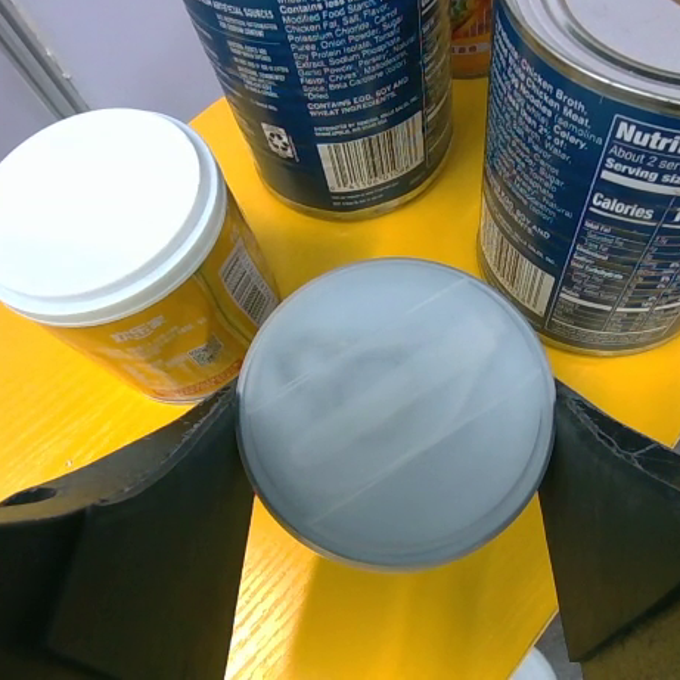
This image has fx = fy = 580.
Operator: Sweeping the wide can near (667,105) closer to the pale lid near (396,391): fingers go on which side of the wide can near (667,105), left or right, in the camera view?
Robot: Right.
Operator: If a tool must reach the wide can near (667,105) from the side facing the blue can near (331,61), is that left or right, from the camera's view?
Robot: Left.
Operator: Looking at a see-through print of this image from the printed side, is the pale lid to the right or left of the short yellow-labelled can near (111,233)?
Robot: Right.
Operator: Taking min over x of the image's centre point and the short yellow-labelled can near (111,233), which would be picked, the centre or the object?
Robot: The object.
